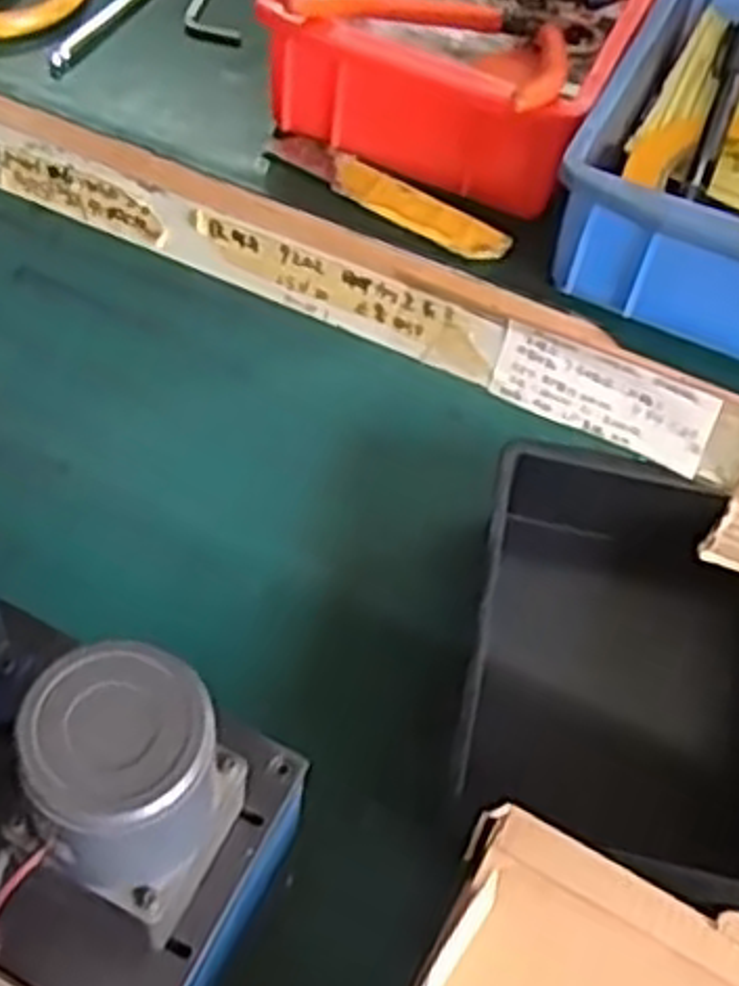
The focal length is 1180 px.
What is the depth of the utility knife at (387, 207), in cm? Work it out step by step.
Edges: (271, 139), (505, 256)
True span parallel to the image plane ≈ 10.2 cm
Span in the image = √((505 − 271)² + (256 − 139)²) = 262 px
Depth = focal length × true span / span in the image = 1180 × 10.2 / 262 = 45.9 cm
